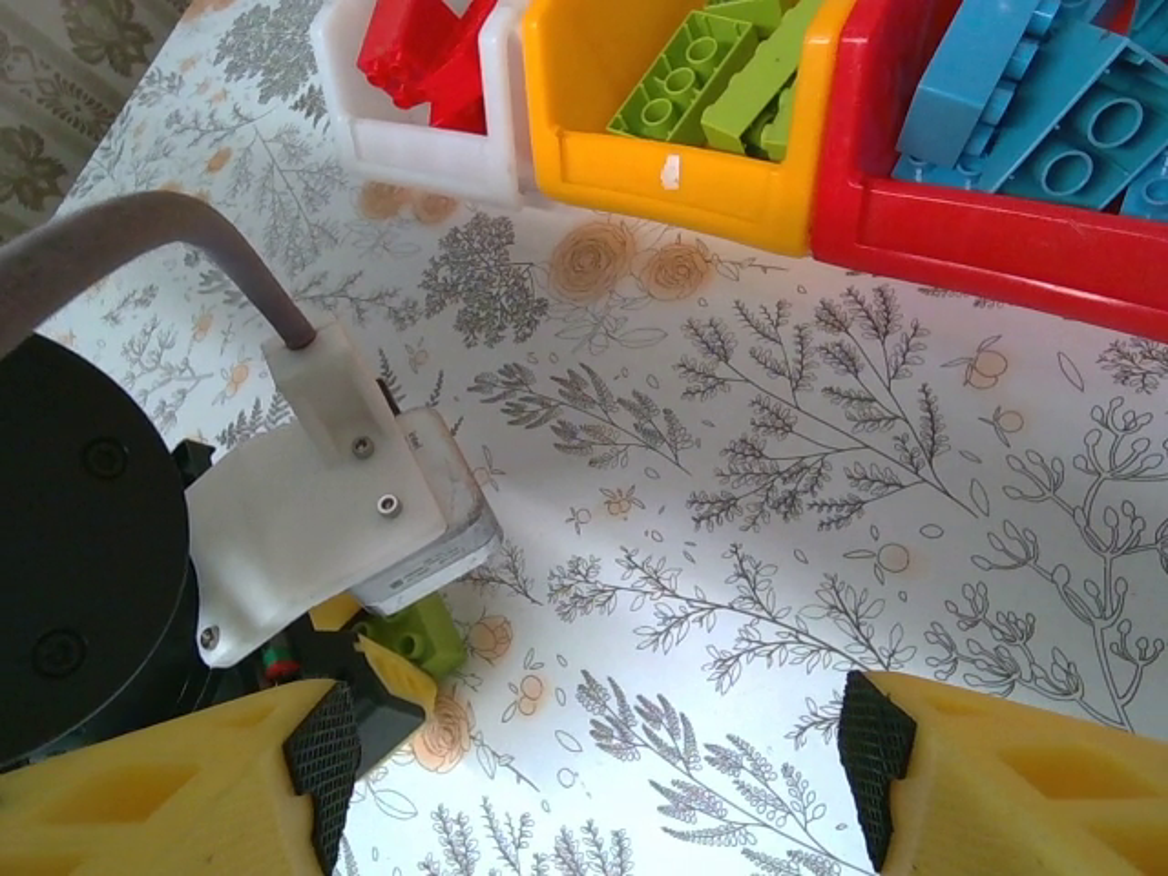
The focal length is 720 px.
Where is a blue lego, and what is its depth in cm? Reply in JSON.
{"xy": [988, 50], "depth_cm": 19.7}
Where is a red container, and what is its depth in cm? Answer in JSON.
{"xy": [1072, 263], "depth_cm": 18.8}
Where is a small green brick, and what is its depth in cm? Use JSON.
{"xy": [712, 46], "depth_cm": 29.2}
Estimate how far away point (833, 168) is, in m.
0.214
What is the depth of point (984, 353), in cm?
22.7
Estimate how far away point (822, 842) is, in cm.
20.1
